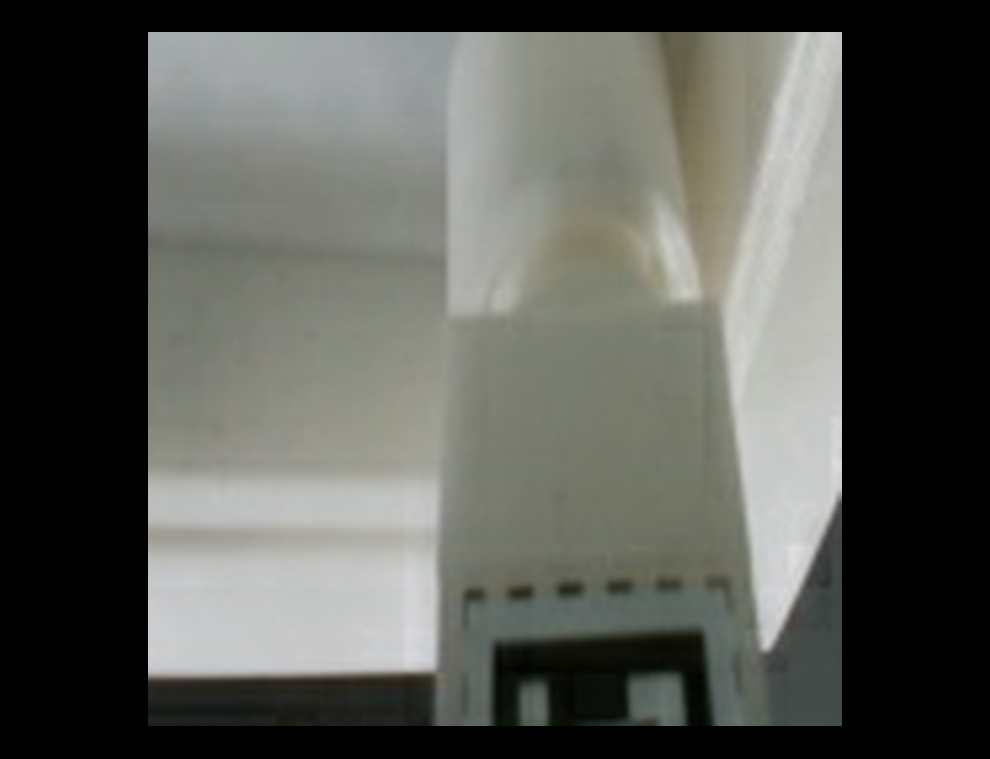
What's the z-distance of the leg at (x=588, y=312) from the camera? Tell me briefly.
Roughly 8.2 cm from the viewpoint.
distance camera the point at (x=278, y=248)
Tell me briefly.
13.6 cm, roughly.
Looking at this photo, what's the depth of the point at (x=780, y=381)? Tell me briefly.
It's roughly 11.7 cm from the lens.
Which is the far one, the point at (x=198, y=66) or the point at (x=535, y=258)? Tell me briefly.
That's the point at (x=198, y=66).
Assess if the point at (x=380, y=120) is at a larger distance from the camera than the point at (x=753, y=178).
Yes
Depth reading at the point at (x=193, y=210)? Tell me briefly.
About 13.2 cm.
